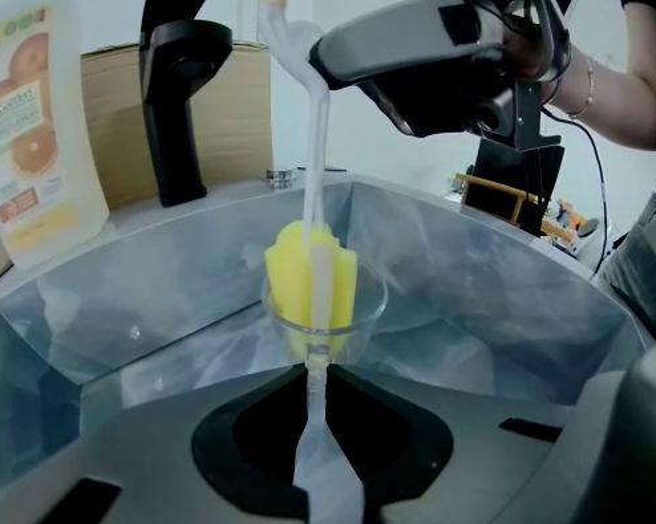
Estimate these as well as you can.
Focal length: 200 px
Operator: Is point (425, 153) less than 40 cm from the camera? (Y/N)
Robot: N
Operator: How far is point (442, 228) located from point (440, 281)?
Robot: 6.4 cm
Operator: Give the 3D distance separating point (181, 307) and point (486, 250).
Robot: 31.4 cm
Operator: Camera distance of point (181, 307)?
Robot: 17.2 cm
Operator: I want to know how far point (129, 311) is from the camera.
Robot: 13.2 cm
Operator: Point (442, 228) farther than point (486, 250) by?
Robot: 2.8 cm
